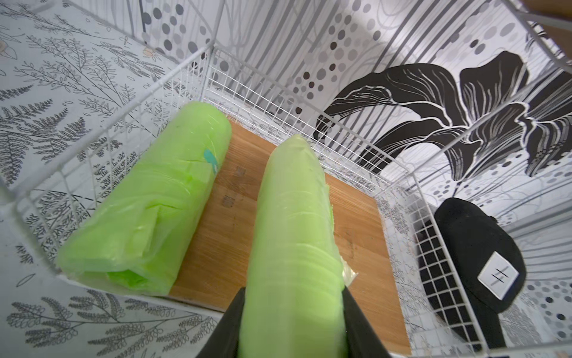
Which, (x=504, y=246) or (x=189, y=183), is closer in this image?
(x=189, y=183)

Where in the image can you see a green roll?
[293, 223]

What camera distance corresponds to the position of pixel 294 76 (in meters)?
0.316

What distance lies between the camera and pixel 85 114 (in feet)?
0.605

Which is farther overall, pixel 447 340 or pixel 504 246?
pixel 504 246

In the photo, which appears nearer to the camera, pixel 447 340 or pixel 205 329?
pixel 205 329

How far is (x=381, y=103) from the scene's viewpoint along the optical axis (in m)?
0.340

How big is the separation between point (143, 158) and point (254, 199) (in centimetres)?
10.3

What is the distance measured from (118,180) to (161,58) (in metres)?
0.198

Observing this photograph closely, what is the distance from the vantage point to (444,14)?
25.9 cm

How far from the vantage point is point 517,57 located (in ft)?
0.941

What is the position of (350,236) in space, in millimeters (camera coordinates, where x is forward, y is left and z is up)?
(254, -77, -66)

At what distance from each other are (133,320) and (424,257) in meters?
0.371

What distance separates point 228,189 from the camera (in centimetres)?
20.2

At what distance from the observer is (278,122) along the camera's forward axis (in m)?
0.347

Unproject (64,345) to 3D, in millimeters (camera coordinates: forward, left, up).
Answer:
(107, 120, -82)

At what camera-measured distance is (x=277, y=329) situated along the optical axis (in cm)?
6.8

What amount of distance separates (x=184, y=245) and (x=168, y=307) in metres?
0.045
